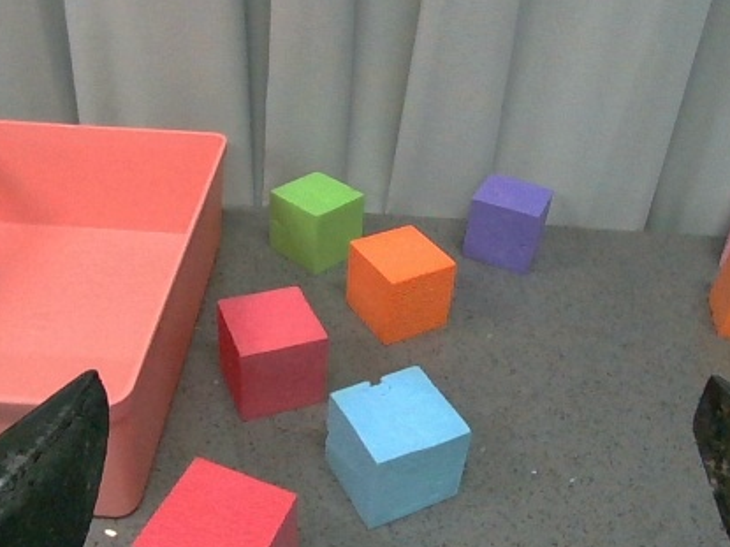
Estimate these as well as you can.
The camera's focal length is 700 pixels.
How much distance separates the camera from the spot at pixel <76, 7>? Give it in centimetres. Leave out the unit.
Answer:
60
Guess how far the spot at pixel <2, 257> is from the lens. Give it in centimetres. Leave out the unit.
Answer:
60
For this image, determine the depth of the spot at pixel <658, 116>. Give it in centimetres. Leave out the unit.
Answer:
66
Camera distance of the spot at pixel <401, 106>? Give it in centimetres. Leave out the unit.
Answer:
66
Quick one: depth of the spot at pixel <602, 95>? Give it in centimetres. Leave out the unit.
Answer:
65
